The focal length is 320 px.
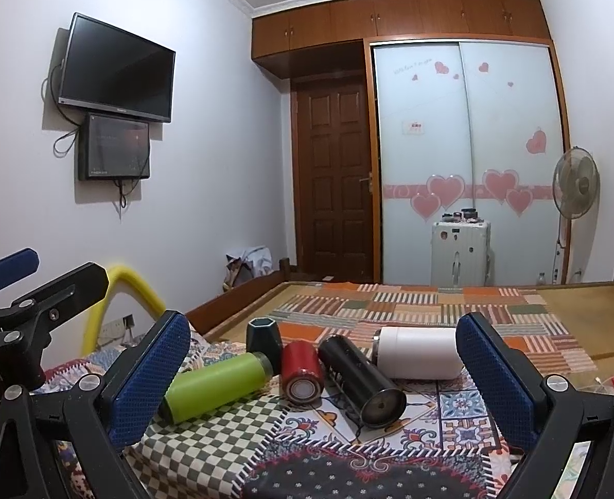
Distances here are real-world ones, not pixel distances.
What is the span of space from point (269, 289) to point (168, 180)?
2.715 ft

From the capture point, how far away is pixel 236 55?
2126 mm

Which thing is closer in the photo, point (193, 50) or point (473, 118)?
point (193, 50)

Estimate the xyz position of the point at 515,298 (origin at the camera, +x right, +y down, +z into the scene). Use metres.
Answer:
(0.904, 0.233, 1.164)

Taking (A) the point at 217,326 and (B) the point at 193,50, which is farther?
(B) the point at 193,50

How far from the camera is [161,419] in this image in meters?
0.360

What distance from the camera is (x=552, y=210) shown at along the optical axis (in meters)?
1.791

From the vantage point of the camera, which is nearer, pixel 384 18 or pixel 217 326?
pixel 217 326

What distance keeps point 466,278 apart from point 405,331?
1.558 m

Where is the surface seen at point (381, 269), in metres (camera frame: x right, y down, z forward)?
(0.555, 0.150, 2.351)

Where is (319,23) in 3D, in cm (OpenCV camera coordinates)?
(8.6, -182.0, 210.5)

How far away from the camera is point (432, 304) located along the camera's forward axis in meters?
1.229

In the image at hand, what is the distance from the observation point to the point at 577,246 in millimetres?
1615

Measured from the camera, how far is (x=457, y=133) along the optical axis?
1.972 metres

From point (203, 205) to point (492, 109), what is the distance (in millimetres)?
2107

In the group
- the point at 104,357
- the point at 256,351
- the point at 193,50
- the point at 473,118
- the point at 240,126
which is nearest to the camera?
the point at 256,351

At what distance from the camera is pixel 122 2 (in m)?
1.045

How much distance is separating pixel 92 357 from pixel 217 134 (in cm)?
179.1

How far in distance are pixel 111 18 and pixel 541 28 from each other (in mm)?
2894

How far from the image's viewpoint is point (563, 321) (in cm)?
85.6

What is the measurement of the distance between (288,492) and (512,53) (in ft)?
8.789

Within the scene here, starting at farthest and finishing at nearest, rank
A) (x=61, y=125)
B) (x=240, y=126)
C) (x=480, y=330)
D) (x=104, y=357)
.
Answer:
(x=240, y=126) → (x=61, y=125) → (x=104, y=357) → (x=480, y=330)

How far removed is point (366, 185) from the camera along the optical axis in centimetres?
282.1
